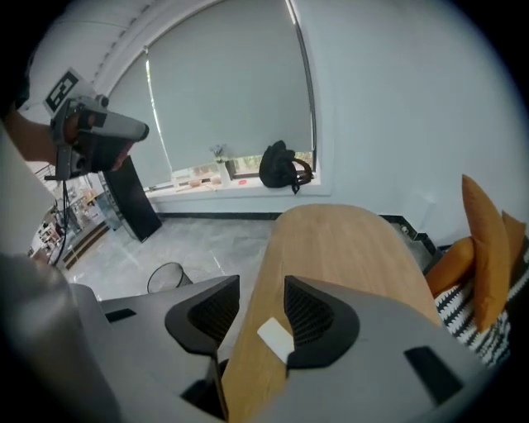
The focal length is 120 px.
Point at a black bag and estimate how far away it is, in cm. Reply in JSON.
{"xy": [278, 172], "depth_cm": 93.6}
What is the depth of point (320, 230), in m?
0.435
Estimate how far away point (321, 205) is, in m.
0.573
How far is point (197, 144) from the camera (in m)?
1.234
